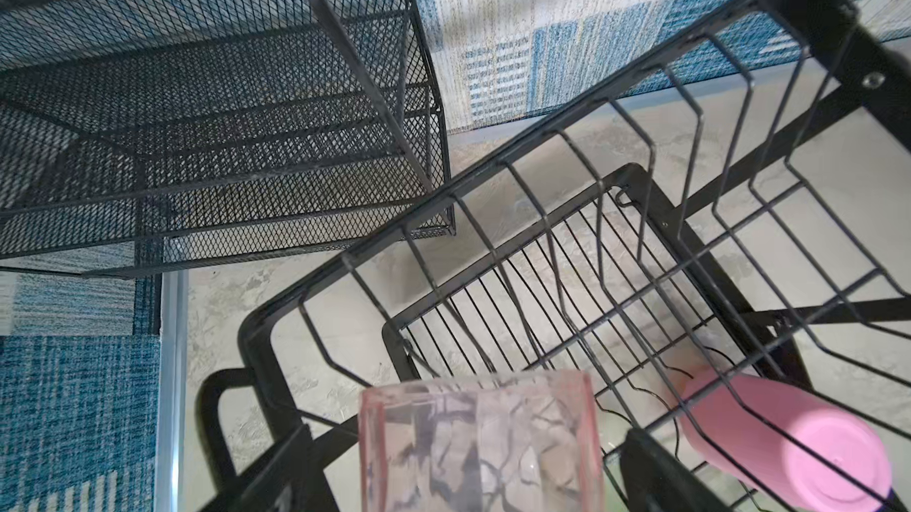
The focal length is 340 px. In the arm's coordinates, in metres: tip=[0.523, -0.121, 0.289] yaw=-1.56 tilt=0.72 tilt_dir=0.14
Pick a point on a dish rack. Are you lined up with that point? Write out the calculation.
Dish rack: at (556, 290)
Going straight down, the gripper lands at: (489, 374)
Gap right in the picture ≈ 0.073 m
Gap up in the picture ≈ 0.080 m
Picture right, in the arm's axes = (cos(yaw), sin(yaw)) = (cos(-1.56), sin(-1.56)) = (0.011, -1.000)
Picture up, in the arm's axes = (-sin(yaw), cos(yaw)) = (1.000, 0.011)
Move = gap right * picture right + gap up * picture up = 0.073 * (0.011, -1.000) + 0.080 * (1.000, 0.011) = (0.081, -0.072) m
Target = tip + move = (0.523, -0.121) + (0.081, -0.072) = (0.604, -0.193) m
Length of the move = sqrt(0.081^2 + (-0.072)^2) = 0.108 m
Lined up (within 0.02 m)? 0.108 >= 0.02, so no
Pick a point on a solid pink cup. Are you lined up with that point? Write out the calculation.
Solid pink cup: at (814, 489)
Going straight down, the gripper lands at: (489, 374)
Gap right in the picture ≈ 0.194 m
Gap up in the picture ≈ -0.051 m
Picture right, in the arm's axes = (cos(yaw), sin(yaw)) = (cos(-1.56), sin(-1.56)) = (0.011, -1.000)
Picture up, in the arm's axes = (-sin(yaw), cos(yaw)) = (1.000, 0.011)
Move = gap right * picture right + gap up * picture up = 0.194 * (0.011, -1.000) + (-0.051) * (1.000, 0.011) = (-0.049, -0.195) m
Target = tip + move = (0.523, -0.121) + (-0.049, -0.195) = (0.474, -0.316) m
Length of the move = sqrt((-0.049)^2 + (-0.195)^2) = 0.201 m
Lined up (within 0.02 m)? 0.201 >= 0.02, so no
